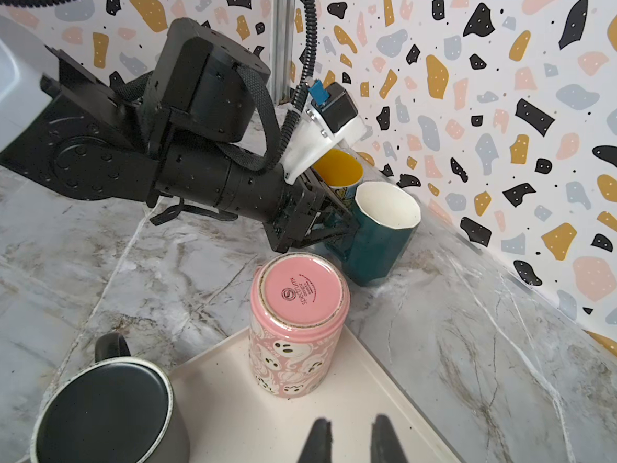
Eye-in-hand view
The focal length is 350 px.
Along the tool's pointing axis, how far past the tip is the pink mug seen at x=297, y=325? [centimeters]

15.8 cm

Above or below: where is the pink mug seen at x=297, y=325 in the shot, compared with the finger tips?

Above

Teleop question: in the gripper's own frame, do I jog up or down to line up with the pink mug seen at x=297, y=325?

Down

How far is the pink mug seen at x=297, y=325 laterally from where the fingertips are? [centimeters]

Left: 4.0 cm

